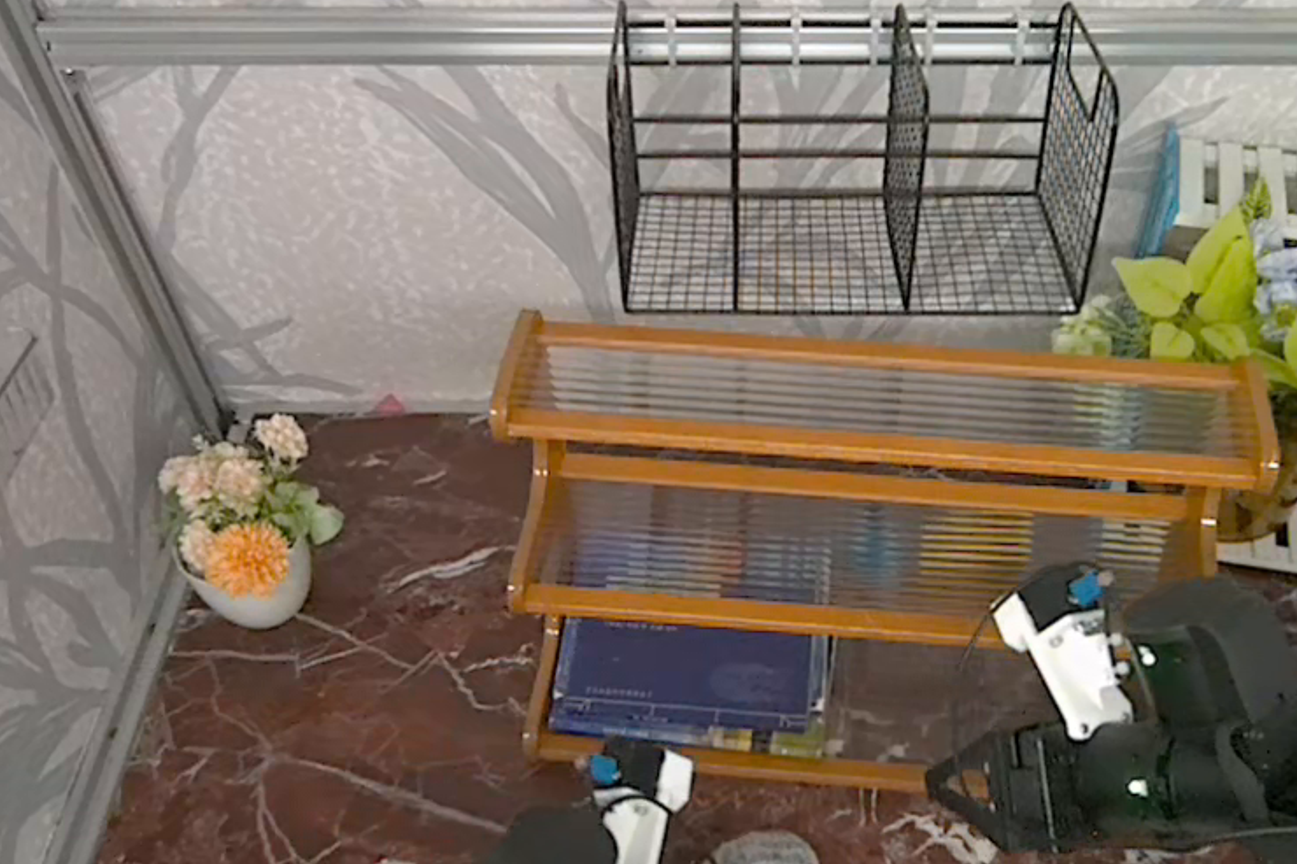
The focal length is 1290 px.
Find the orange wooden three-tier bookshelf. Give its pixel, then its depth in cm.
(737, 552), 107.6 cm
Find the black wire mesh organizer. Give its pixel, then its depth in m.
(824, 162), 1.072 m
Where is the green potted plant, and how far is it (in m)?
(1238, 290), 0.943 m
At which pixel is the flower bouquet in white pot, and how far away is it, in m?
(242, 517), 0.999 m
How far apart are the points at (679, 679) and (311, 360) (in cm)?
51.2
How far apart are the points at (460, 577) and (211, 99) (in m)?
0.43
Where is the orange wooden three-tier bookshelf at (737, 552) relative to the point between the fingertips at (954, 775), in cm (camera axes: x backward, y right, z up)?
-31.7, -13.6, 12.3
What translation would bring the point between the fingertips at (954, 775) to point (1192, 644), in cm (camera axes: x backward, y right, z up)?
17.3, 8.3, 9.4
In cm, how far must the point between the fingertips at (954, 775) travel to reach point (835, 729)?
25.7
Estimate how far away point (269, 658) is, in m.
1.06
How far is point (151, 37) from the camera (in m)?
0.96
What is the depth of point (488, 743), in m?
1.00
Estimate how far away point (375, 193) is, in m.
1.09
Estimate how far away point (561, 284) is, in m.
1.16
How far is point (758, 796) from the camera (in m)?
0.97
